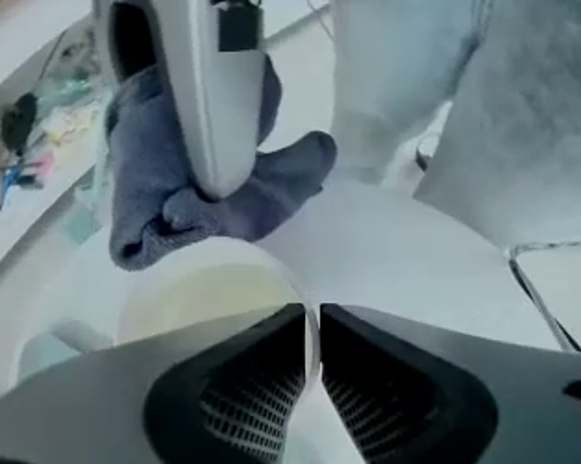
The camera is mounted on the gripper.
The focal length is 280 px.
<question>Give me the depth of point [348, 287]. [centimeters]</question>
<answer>18.9 cm.</answer>
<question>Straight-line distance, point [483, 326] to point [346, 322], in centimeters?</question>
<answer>14.1 cm.</answer>
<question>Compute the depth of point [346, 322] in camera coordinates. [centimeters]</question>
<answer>10.2 cm.</answer>
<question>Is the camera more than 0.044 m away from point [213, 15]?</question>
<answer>Yes.</answer>
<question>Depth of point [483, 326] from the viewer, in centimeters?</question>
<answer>17.5 cm.</answer>
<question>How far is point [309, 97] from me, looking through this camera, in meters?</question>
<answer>1.034 m.</answer>
